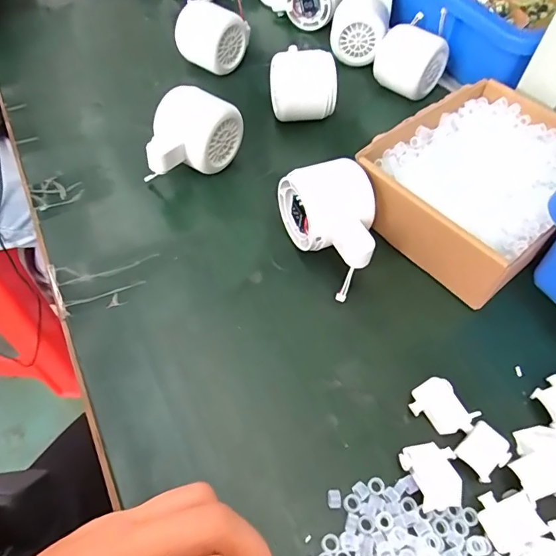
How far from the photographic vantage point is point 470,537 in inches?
9.16

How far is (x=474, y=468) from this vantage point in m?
0.251

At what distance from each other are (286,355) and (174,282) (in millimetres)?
97

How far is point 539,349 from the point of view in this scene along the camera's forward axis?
11.89 inches

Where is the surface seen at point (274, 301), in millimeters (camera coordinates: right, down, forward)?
(-3, 17, 317)

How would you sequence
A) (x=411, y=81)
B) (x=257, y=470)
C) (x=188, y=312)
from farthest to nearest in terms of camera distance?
(x=411, y=81), (x=188, y=312), (x=257, y=470)

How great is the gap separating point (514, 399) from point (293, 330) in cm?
14.4

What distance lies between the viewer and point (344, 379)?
284 mm

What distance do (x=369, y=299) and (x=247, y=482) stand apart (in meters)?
0.148

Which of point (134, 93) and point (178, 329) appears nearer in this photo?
point (178, 329)

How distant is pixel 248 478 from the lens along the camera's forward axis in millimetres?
247

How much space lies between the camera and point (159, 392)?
0.276 meters

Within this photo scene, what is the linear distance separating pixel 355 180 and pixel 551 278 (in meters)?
0.150

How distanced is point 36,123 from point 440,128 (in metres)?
0.359

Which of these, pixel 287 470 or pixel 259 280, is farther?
pixel 259 280

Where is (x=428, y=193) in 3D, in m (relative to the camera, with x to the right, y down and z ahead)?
(0.116, -0.065, 0.347)

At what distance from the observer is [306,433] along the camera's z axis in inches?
10.31

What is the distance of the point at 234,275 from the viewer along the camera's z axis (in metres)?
0.324

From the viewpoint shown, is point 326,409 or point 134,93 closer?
point 326,409

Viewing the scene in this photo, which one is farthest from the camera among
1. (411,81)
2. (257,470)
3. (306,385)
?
(411,81)

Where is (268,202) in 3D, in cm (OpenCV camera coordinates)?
(-0.8, -6.2, 36.9)

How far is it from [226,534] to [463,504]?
0.140m

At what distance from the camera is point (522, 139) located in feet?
1.213
